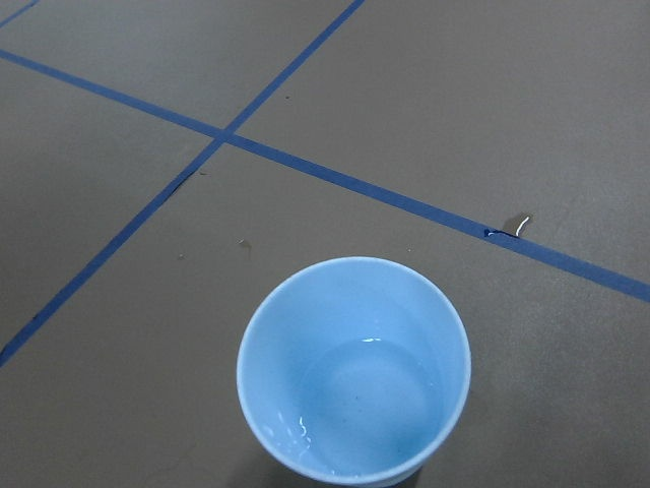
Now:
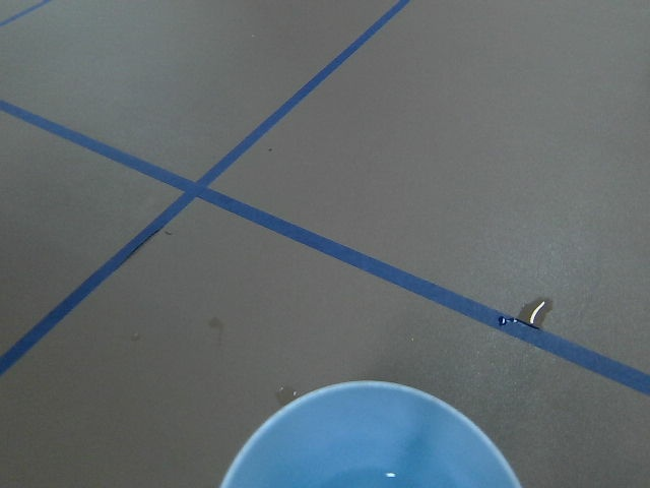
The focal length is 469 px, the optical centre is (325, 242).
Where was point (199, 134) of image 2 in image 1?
[224, 87]
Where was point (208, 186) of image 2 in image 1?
[234, 132]
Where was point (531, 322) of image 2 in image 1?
[515, 234]
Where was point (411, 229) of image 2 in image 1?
[412, 160]
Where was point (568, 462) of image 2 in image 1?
[535, 339]
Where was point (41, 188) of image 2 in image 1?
[92, 142]
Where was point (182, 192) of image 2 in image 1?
[212, 139]
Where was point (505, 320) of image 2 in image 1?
[490, 232]
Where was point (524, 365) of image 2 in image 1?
[504, 267]
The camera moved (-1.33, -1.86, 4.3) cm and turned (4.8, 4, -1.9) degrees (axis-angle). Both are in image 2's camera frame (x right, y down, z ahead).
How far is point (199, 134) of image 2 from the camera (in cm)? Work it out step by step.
Same point in image 1: (224, 87)
Lens distortion: small
Corrected for the turn = (224, 87) rotated by (-4.8, -4, 1.9) degrees = (197, 124)
Parallax in y = 124 - 134 = -10 px
Pixels from centre = 124 - 242 = -118 px
Depth = (focal length × move down - pixels from centre × move ahead) / parallax = (469 × (-1.86) - (-118) × 4.3) / (-10) = (-872.34 - (-507.4)) / (-10) = -364.94 / (-10) = 36.5 cm
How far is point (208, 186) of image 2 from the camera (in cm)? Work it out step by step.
Same point in image 1: (234, 132)
Lens distortion: small
Corrected for the turn = (234, 132) rotated by (-4.8, -4, 1.9) degrees = (204, 168)
Parallax in y = 168 - 186 = -18 px
Pixels from centre = 168 - 242 = -74 px
Depth = (focal length × move down - pixels from centre × move ahead) / parallax = (469 × (-1.86) - (-74) × 4.3) / (-18) = (-872.34 - (-318.2)) / (-18) = -554.14 / (-18) = 30.8 cm
